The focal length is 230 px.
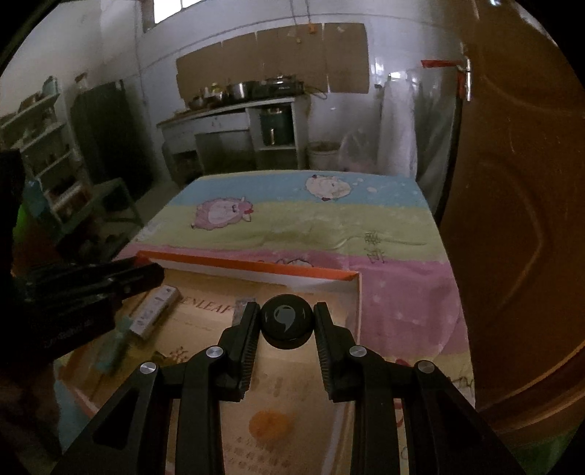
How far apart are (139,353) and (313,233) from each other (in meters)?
0.27

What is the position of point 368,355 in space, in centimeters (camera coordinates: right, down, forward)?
(3.0, 3.9, 7.4)

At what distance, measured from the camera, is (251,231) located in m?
0.33

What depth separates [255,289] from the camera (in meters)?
0.24

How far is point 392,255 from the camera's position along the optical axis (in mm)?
265

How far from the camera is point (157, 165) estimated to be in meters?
2.31

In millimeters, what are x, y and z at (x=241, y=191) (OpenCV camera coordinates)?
(-95, -119, 440)

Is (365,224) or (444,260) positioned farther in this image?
(365,224)

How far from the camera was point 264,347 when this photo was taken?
0.19 m

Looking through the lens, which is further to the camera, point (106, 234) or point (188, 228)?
point (106, 234)

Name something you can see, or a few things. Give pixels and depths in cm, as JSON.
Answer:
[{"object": "glossy black ball", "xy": [287, 325], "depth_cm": 11.1}]

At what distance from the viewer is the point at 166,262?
0.28 m

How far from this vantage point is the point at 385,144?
110.5cm

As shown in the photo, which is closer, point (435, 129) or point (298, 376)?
point (298, 376)

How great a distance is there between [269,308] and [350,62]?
1.97 metres

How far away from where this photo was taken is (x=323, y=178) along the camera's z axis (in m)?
0.44

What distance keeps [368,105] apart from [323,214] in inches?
65.95

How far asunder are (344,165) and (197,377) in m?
1.20
